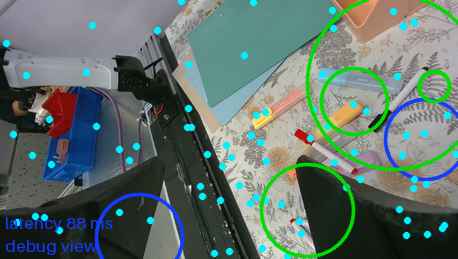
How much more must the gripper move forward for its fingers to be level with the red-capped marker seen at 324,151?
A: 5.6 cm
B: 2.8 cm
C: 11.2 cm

C: 11.2 cm

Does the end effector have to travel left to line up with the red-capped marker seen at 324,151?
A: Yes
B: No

B: No

